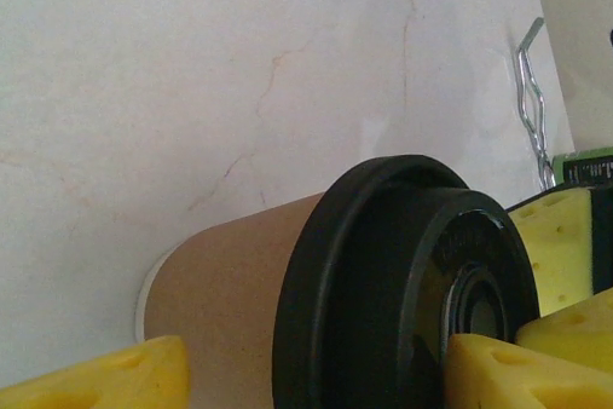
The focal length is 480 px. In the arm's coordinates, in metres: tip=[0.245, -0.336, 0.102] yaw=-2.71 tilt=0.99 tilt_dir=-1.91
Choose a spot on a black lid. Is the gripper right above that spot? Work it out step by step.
Black lid: at (380, 317)
Where the gripper would land: (315, 360)
Offset right in the image ≈ -0.001 m
Offset up in the image ≈ 0.009 m
Image right, in the arm's axes = (cos(yaw), sin(yaw)) = (cos(-2.71), sin(-2.71)) = (-0.908, -0.418)
Image up, in the arm's axes = (-sin(yaw), cos(yaw)) = (0.418, -0.908)
Move = offset right × image right + offset up × image up = -0.001 × (-0.908, -0.418) + 0.009 × (0.418, -0.908) = (0.005, -0.008) m
Goal = tip + move = (0.245, -0.336) + (0.005, -0.008) = (0.250, -0.344) m
Length of the move = √(0.005² + (-0.008)²) = 0.009 m
Lined up (within 0.02 m)? 0.009 < 0.02, so yes
